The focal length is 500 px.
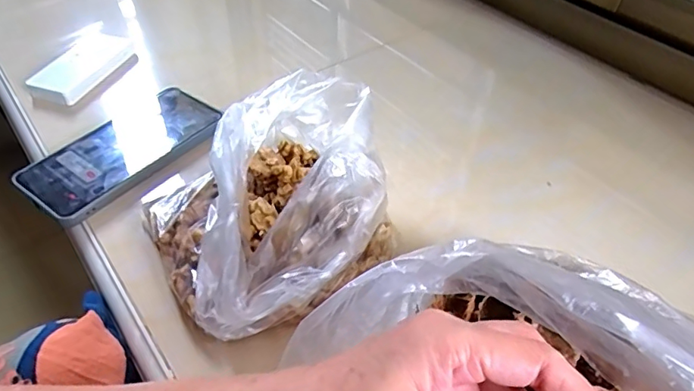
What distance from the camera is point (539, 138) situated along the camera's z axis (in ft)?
1.514

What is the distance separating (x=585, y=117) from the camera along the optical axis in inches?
19.40

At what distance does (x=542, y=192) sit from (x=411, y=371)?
0.925 feet

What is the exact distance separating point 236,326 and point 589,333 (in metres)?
0.186

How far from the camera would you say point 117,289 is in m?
0.341

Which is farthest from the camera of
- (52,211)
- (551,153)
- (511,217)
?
(551,153)

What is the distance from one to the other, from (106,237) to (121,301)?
0.061 meters

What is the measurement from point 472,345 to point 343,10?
972 millimetres

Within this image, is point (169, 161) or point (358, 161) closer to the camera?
point (358, 161)

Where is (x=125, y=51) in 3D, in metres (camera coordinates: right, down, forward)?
(-0.227, -0.148, 0.515)

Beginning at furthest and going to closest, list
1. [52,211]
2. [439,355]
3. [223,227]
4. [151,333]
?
[52,211], [151,333], [223,227], [439,355]

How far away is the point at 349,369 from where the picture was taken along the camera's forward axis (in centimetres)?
18.7

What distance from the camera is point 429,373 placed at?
0.606 ft

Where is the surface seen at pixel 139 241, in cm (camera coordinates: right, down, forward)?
(-15.4, 3.4, 37.2)

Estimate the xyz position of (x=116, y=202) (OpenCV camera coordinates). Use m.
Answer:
(-0.178, 0.006, 0.388)

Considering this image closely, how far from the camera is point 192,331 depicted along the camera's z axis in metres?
0.324

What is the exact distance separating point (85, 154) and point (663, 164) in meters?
0.492

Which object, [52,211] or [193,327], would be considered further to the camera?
[52,211]

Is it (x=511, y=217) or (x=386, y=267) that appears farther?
(x=511, y=217)

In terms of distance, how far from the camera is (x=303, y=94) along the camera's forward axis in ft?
1.157

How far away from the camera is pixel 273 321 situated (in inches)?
11.90

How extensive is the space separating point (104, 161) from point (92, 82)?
122 millimetres

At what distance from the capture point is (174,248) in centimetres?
33.4
